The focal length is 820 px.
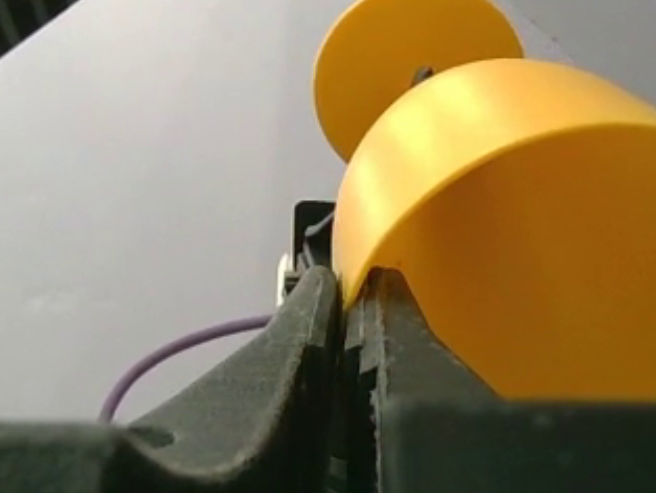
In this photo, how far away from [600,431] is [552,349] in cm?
15.9

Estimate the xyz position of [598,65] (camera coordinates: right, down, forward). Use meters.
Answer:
(0.341, -0.227, 1.000)

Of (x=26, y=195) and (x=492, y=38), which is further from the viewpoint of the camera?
(x=26, y=195)

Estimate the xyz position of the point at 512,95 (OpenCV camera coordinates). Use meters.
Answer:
(0.033, -0.027, 0.145)

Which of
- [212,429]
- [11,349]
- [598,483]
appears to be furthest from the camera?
[11,349]

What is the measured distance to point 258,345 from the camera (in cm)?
10.3

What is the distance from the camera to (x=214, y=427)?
3.02 inches

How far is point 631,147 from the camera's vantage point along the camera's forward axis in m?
0.163

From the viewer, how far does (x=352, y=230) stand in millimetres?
146

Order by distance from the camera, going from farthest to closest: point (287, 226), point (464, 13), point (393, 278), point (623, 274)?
point (287, 226), point (464, 13), point (623, 274), point (393, 278)

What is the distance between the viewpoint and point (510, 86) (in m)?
0.149

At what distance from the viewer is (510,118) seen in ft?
0.441

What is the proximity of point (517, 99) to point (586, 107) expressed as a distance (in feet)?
0.044

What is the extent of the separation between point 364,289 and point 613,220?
0.254 feet

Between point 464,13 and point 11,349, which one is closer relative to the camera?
point 464,13

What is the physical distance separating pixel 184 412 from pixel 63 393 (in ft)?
2.736

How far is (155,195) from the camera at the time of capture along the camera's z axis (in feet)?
2.984

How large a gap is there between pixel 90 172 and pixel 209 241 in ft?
0.482

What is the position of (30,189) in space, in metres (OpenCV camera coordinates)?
(-0.313, -0.062, 0.891)

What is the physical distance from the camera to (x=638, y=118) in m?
0.130

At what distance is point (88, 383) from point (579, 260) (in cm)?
76.0

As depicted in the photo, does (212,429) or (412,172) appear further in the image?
(412,172)

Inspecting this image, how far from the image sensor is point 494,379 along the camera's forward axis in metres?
0.183
